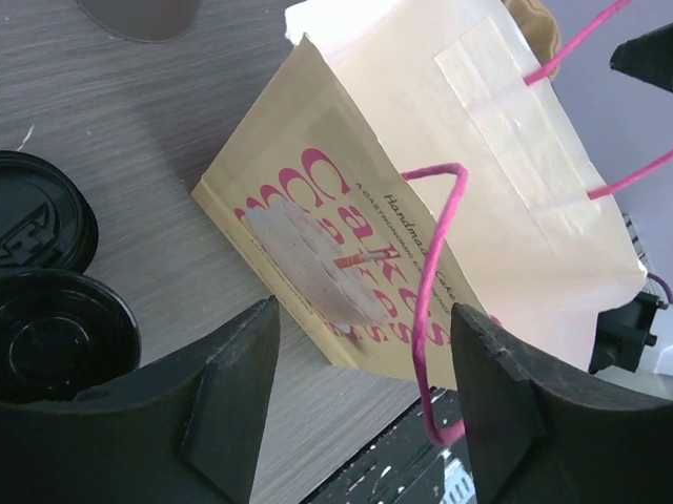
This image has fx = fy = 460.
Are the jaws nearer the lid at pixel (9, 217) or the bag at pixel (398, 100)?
The bag
